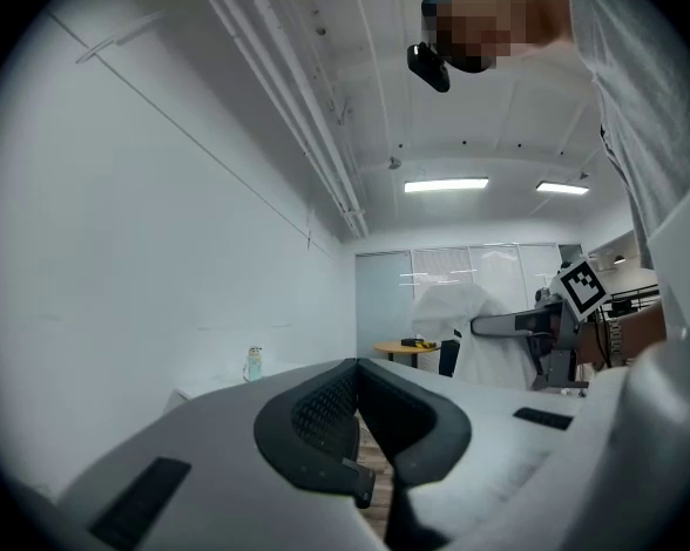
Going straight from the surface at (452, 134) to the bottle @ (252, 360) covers 369.6 cm.
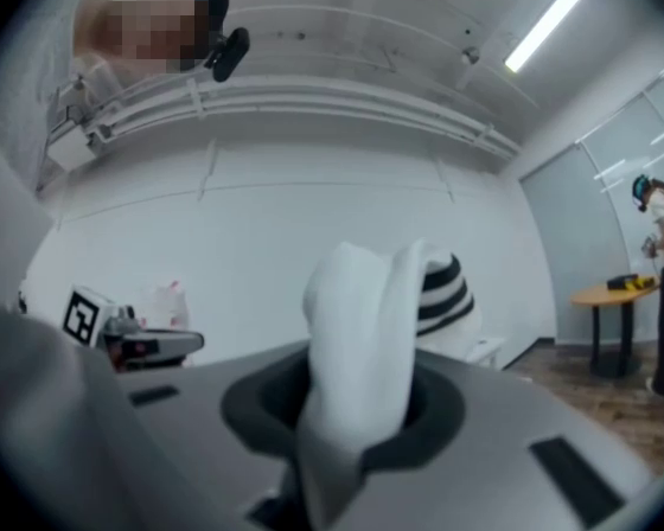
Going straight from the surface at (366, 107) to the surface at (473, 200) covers 167.7 cm.
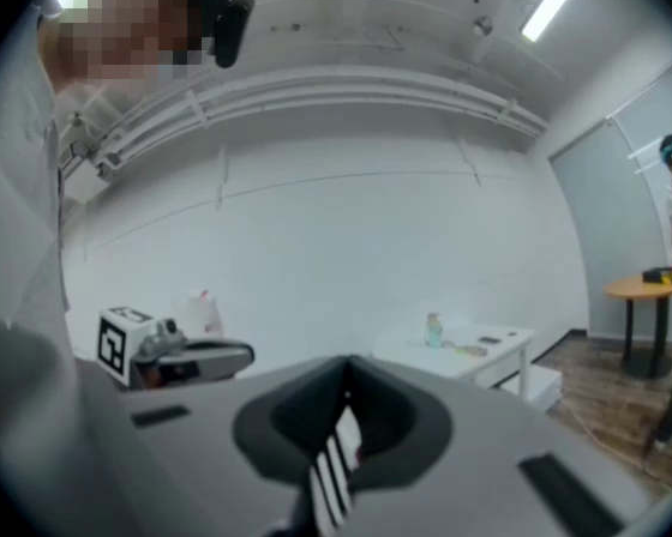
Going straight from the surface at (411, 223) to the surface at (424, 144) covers 99.3 cm.
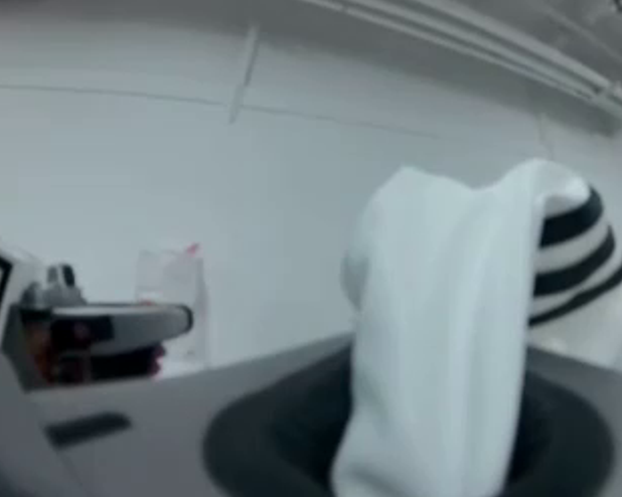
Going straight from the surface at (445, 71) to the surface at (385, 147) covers 97.9 cm.
